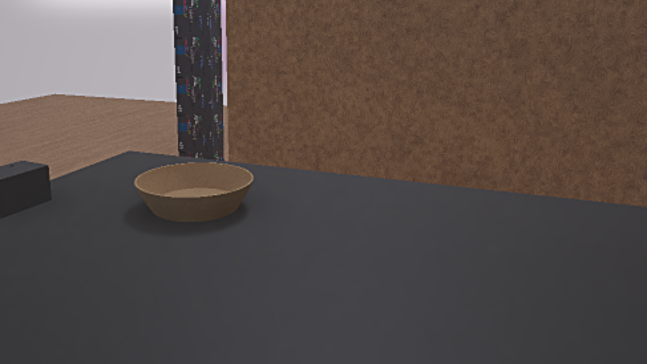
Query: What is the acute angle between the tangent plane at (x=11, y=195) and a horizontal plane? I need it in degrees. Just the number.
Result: 90
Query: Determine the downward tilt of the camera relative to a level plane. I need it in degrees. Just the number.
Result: 17
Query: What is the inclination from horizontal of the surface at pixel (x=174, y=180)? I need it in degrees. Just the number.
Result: 61
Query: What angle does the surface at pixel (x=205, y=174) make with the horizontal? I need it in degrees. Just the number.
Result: 63
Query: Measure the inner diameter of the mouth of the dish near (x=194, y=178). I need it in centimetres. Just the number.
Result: 11.5
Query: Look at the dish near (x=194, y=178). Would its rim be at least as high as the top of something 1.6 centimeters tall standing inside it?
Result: Yes.
